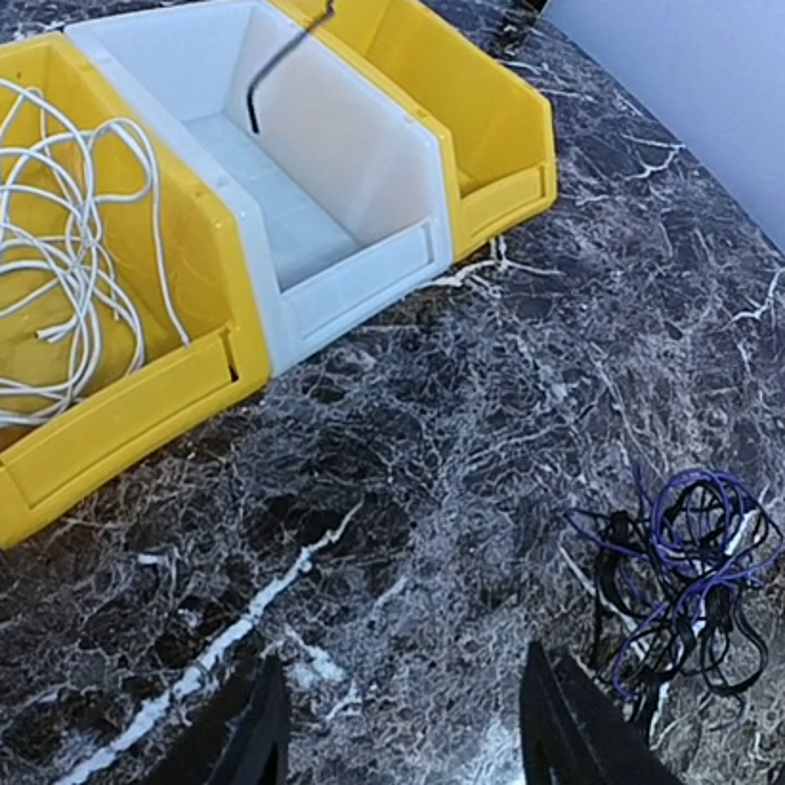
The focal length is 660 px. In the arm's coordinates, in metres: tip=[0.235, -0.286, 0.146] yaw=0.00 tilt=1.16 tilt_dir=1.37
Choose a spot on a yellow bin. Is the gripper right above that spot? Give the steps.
Yellow bin: at (489, 119)
Going straight down, the gripper lands at: (247, 739)
Offset right in the picture ~ 0.101 m
Offset up in the picture ~ 0.344 m
Picture right, in the arm's axes = (cos(yaw), sin(yaw)) = (cos(0.00), sin(0.00)) = (1.000, 0.000)
Picture up, in the arm's axes = (-sin(yaw), cos(yaw)) = (0.000, 1.000)
Move = offset right * picture right + offset up * picture up = 0.101 * (1.000, 0.000) + 0.344 * (0.000, 1.000) = (0.101, 0.344) m
Target = tip + move = (0.235, -0.286) + (0.101, 0.344) = (0.336, 0.058) m
Length of the move = sqrt(0.101**2 + 0.344**2) = 0.359 m
Lined up (within 0.02 m)? 0.359 >= 0.02, so no
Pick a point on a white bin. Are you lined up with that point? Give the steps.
White bin: at (333, 191)
Going straight down, the gripper lands at: (247, 739)
Offset right in the picture ~ 0.012 m
Offset up in the picture ~ 0.263 m
Picture right, in the arm's axes = (cos(yaw), sin(yaw)) = (cos(0.00), sin(0.00)) = (1.000, 0.000)
Picture up, in the arm's axes = (-sin(yaw), cos(yaw)) = (0.000, 1.000)
Move = offset right * picture right + offset up * picture up = 0.012 * (1.000, 0.000) + 0.263 * (0.000, 1.000) = (0.012, 0.263) m
Target = tip + move = (0.235, -0.286) + (0.012, 0.263) = (0.247, -0.023) m
Length of the move = sqrt(0.012**2 + 0.263**2) = 0.263 m
Lined up (within 0.02 m)? 0.263 >= 0.02, so no
